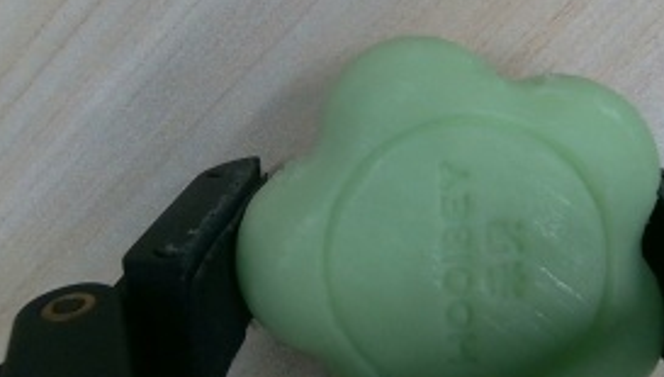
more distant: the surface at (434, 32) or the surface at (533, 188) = surface at (434, 32)
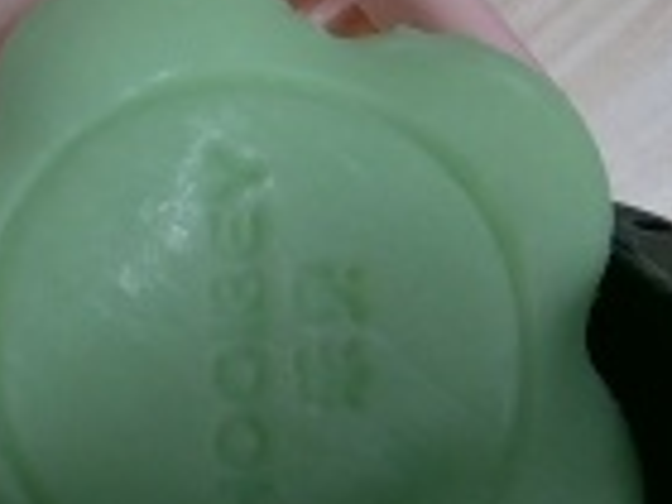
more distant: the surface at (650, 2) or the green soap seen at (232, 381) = surface at (650, 2)
